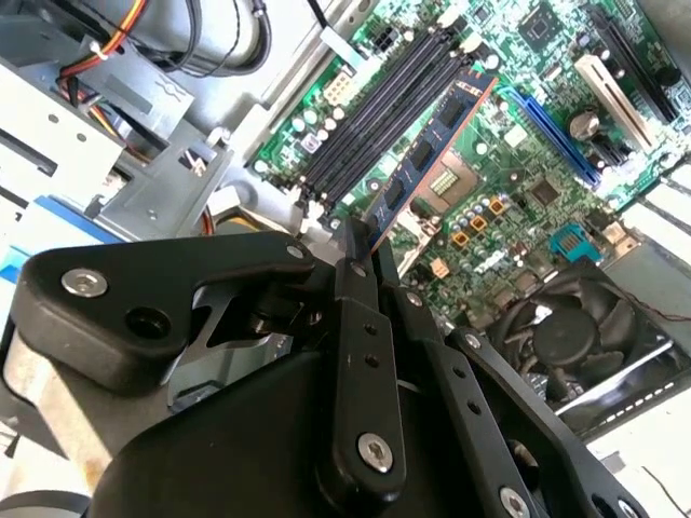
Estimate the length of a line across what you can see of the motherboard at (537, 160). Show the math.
True size ≈ 25.1 cm
Endpoints: (365, 22), (635, 240)
Apparent size = sqrt((635 - 365)^2 + (240 - 22)^2) = 347 px
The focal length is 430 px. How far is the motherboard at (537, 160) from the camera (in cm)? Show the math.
Distance from the camera = focal length * true size / apparent size = 430 * 25.1 / 347 = 31.1 cm
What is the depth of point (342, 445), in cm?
6.1
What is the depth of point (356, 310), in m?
0.097
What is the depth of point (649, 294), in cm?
27.9
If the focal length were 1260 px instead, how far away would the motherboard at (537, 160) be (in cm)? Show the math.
Distance from the camera = focal length * true size / apparent size = 1260 * 25.1 / 347 = 91.1 cm
